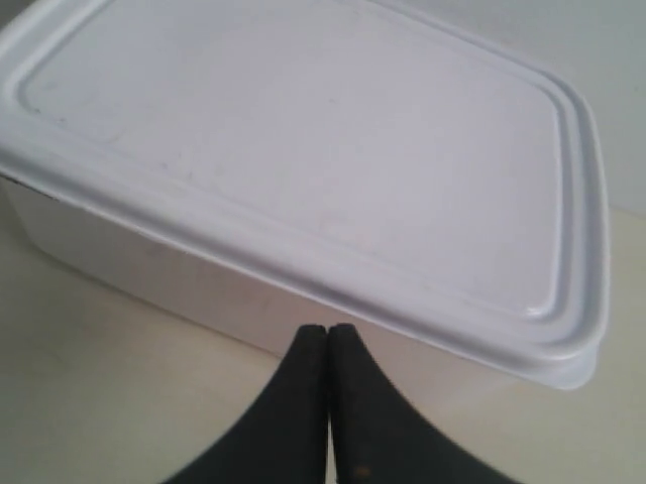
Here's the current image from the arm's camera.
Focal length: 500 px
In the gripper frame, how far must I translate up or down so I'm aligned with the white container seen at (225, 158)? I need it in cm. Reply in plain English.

For the arm to point straight at the white container seen at (225, 158), its up/down shift in gripper coordinates is 3.7 cm up.

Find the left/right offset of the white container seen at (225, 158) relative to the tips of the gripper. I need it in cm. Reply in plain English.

The lateral offset of the white container seen at (225, 158) from the gripper fingertips is 3.1 cm left.

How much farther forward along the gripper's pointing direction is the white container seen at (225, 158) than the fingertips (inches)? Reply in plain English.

The fingertips would draw even with the white container seen at (225, 158) after a forward move of 2.1 in.

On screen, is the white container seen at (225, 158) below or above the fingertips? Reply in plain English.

In the image, the white container seen at (225, 158) is above the fingertips.

